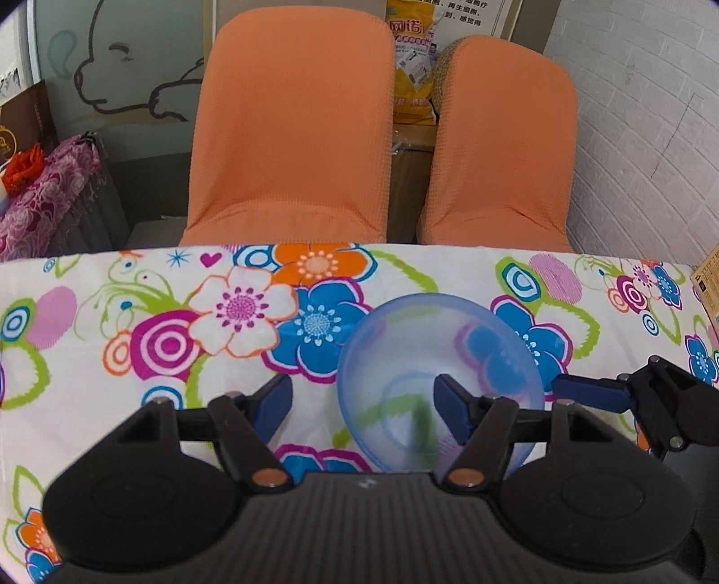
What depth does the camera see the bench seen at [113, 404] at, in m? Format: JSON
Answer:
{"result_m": 0.143}
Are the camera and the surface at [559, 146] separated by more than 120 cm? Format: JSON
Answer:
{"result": false}
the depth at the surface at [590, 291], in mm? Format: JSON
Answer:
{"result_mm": 260}
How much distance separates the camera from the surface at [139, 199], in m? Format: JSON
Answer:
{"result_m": 1.105}
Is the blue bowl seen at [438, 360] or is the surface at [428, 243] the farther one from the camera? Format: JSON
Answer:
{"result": "surface at [428, 243]"}
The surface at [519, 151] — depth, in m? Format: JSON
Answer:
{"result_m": 0.621}
